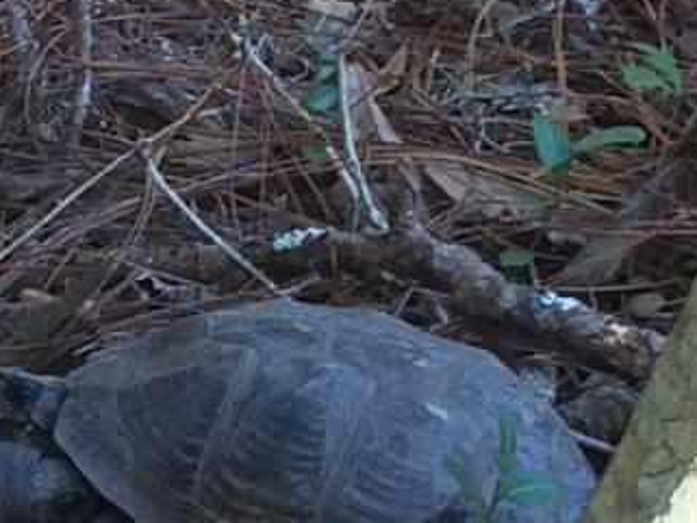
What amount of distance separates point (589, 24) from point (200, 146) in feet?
3.68

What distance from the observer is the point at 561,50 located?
4.38 metres

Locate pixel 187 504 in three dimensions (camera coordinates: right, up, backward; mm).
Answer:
(-283, -430, -2999)

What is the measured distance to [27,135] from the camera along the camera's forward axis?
4007mm

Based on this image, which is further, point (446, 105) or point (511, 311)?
point (446, 105)

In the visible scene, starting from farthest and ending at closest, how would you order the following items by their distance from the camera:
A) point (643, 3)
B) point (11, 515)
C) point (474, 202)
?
point (643, 3), point (474, 202), point (11, 515)

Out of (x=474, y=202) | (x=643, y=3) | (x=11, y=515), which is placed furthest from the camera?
(x=643, y=3)

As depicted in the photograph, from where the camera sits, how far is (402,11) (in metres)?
4.56

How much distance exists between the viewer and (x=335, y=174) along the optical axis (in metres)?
3.95

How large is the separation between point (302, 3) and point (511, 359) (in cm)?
148

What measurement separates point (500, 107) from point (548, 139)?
0.54 m

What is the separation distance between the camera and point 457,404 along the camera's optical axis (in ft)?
9.82

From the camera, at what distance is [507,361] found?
136 inches

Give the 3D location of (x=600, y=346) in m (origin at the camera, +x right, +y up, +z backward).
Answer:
(0.47, -0.16, -3.29)

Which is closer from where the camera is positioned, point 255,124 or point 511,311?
point 511,311

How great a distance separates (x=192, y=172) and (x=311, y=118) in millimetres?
318

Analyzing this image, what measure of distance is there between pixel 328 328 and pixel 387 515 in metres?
0.37

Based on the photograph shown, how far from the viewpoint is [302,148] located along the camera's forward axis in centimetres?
399

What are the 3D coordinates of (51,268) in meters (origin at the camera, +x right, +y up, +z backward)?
(-0.64, -0.01, -3.66)

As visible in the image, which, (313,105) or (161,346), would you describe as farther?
(313,105)

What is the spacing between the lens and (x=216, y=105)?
162 inches

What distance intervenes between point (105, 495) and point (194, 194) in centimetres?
100

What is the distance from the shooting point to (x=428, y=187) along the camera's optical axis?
391cm
